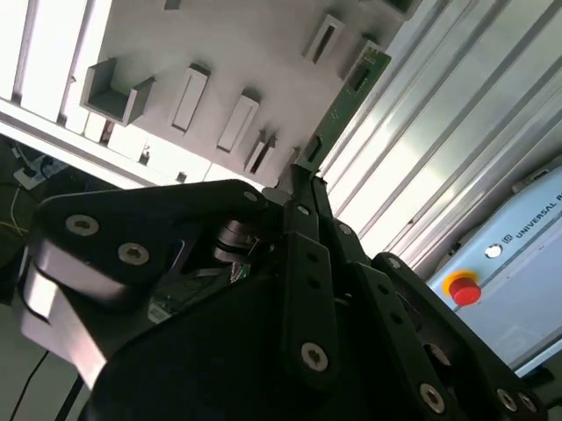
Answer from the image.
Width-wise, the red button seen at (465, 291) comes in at 2.8cm.
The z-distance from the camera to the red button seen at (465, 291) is 35.9cm.
